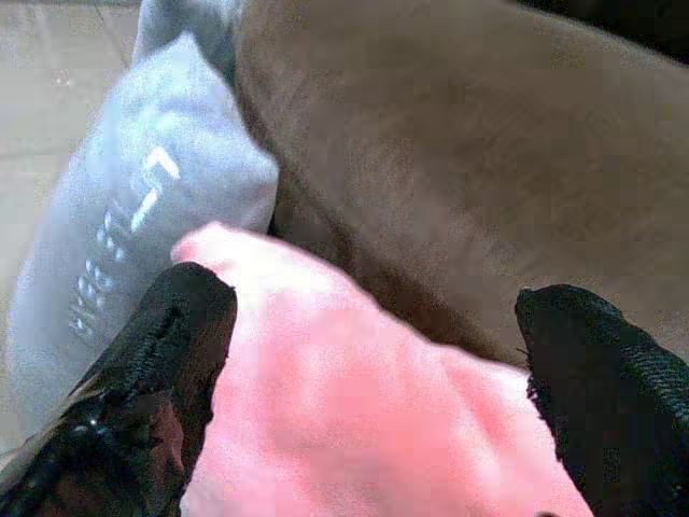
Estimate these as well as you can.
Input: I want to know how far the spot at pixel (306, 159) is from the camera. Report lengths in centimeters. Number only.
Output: 27.2
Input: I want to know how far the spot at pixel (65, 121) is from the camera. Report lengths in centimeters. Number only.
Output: 87.4
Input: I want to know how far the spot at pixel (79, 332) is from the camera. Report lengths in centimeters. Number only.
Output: 29.1
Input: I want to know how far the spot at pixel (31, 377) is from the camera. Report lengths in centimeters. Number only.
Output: 32.8
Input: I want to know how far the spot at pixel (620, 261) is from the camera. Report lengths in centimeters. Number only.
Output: 19.9
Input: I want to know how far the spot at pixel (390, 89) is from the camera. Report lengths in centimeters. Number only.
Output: 27.7
